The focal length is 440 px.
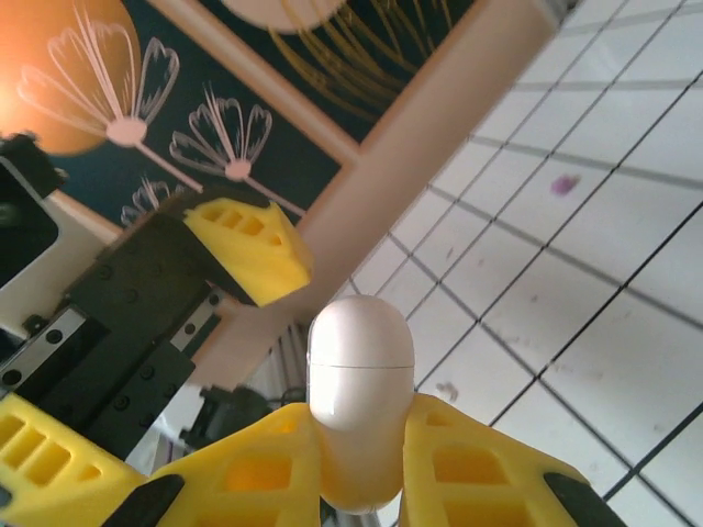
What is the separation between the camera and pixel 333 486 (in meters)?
0.06

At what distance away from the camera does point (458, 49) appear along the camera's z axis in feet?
2.38

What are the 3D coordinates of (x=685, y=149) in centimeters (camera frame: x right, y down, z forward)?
(29.0, -10.2, 37.2)

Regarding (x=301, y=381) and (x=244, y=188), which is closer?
(x=301, y=381)

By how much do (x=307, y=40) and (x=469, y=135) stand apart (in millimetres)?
296

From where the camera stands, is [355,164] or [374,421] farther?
[355,164]

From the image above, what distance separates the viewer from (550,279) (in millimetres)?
407

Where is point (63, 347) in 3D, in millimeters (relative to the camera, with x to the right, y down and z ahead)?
(-119, 33, 178)

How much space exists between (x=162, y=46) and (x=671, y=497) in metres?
0.75

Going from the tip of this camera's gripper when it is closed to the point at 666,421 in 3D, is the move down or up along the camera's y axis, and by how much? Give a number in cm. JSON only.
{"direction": "down", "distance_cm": 6.3}

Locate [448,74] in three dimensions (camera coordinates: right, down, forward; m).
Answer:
(0.166, -0.330, 0.733)

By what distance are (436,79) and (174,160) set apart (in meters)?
0.45

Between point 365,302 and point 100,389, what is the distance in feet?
0.49

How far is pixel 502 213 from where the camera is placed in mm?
520

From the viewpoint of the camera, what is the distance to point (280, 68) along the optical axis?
67.3cm

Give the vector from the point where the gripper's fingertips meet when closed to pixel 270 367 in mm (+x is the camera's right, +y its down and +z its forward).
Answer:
(-148, 146, 695)

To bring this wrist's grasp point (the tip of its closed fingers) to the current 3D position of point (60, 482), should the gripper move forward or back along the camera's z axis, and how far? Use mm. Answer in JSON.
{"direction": "forward", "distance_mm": 34}

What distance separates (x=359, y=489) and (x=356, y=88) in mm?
712

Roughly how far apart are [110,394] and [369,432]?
153 millimetres

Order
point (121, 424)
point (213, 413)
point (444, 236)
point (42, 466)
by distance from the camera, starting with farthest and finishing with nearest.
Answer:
1. point (444, 236)
2. point (213, 413)
3. point (121, 424)
4. point (42, 466)

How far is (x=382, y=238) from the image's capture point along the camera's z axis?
2.405 feet

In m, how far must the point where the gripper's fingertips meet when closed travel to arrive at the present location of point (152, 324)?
0.14

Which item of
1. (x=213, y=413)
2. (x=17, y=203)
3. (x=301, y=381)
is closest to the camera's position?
(x=17, y=203)

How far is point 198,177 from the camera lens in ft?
2.30

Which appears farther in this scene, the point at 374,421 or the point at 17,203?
the point at 17,203

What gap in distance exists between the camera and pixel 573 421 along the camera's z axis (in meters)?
0.32

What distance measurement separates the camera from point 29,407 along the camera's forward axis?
15.3 cm
